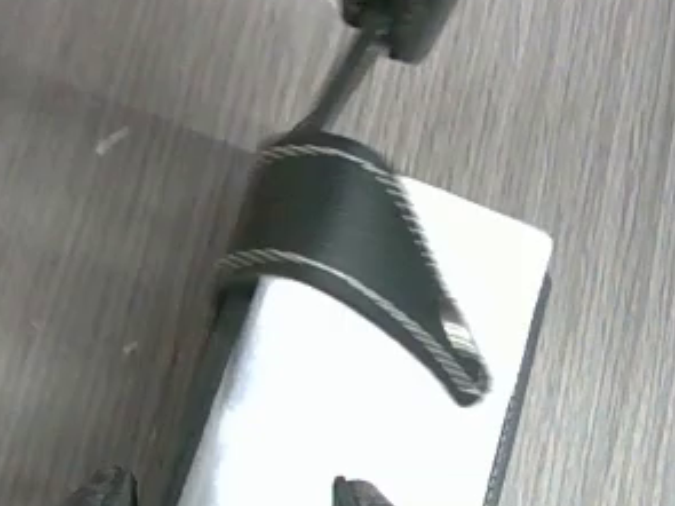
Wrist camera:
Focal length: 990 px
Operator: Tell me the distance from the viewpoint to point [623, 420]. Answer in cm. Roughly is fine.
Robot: 26 cm
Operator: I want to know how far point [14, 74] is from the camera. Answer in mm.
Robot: 226 mm
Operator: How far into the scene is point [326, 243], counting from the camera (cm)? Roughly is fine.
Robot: 13 cm
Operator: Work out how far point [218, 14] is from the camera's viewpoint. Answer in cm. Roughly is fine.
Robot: 25 cm
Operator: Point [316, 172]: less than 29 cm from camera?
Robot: yes
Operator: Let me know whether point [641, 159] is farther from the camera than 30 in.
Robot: no
